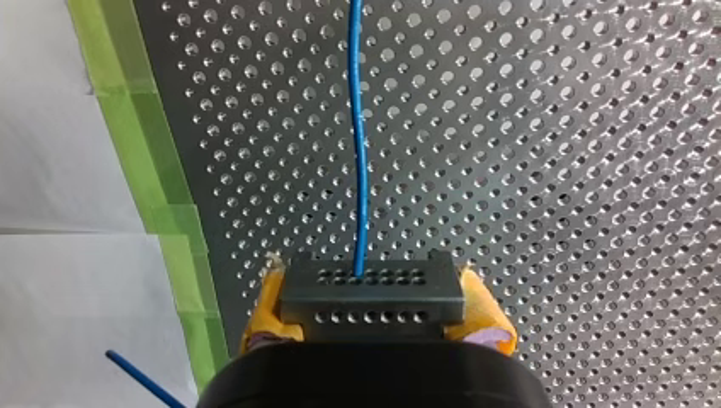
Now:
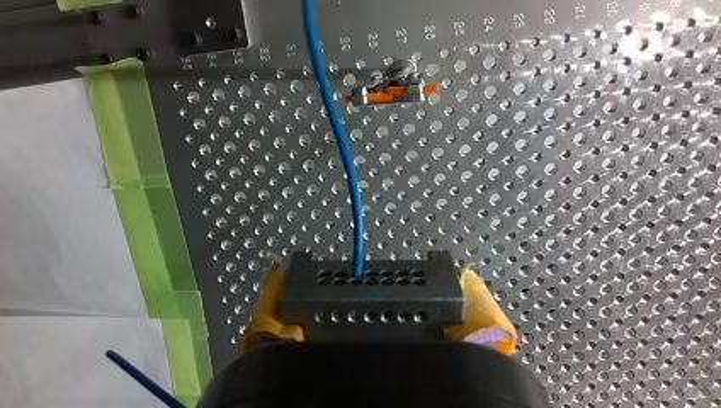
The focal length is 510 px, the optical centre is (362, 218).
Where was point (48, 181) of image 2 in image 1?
[28, 89]
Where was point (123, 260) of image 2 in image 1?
[114, 174]
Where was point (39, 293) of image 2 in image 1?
[32, 210]
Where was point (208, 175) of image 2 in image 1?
[196, 78]
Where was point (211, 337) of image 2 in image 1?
[211, 253]
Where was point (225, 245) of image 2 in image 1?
[219, 156]
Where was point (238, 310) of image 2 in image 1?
[237, 224]
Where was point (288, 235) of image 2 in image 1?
[285, 143]
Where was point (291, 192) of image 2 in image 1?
[286, 97]
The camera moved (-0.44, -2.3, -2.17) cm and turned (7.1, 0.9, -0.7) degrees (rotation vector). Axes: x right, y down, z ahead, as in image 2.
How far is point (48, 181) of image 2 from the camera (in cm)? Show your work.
Same point in image 1: (28, 89)
Lens distortion: small
Corrected for the turn = (28, 89) rotated by (-7.1, -0.9, 0.7) degrees = (26, 150)
Disparity in y = 150 - 181 = -31 px
Pixels from centre = 150 - 218 = -68 px
Depth = (focal length * move down - pixels from centre * move ahead) / disparity = (510 * (-2.3) - (-68) * (-2.17)) / (-31) = (-1173 - 147.56) / (-31) = -1320.56 / (-31) = 42.6 cm
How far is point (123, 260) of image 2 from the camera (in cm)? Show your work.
Same point in image 1: (114, 174)
Lens distortion: small
Corrected for the turn = (114, 174) rotated by (-7.1, -0.9, 0.7) degrees = (105, 234)
Disparity in y = 234 - 260 = -26 px
Pixels from centre = 234 - 218 = 16 px
Depth = (focal length * move down - pixels from centre * move ahead) / disparity = (510 * (-2.3) - 16 * (-2.17)) / (-26) = (-1173 - (-34.72)) / (-26) = -1138.28 / (-26) = 43.8 cm
